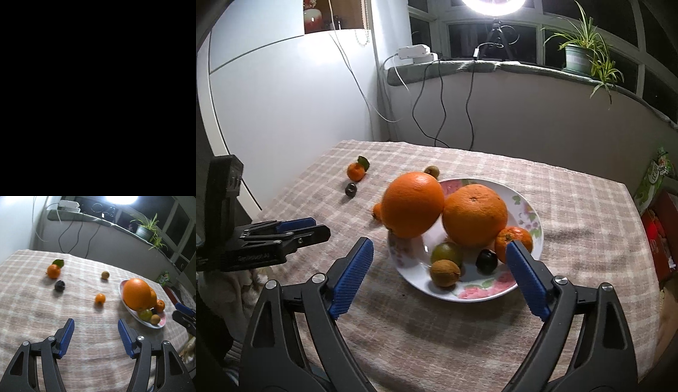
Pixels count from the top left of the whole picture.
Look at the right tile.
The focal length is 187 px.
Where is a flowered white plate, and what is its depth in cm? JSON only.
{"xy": [496, 293], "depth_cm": 13.8}
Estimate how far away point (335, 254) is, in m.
0.218
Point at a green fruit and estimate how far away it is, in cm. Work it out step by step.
Location: (447, 253)
Edges: (432, 251), (463, 255)
Size in pixels = √((463 − 432)² + (255 − 251)²) = 31 px
Physical size ≈ 3.1 cm
Depth = focal length × physical size ÷ size in pixels = 187 × 3.1 ÷ 31 = 18.7 cm
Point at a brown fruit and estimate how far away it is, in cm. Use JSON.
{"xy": [444, 273], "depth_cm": 15.1}
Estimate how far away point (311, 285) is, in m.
0.061
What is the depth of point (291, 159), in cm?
39.9
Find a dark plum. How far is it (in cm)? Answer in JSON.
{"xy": [487, 261], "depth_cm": 17.4}
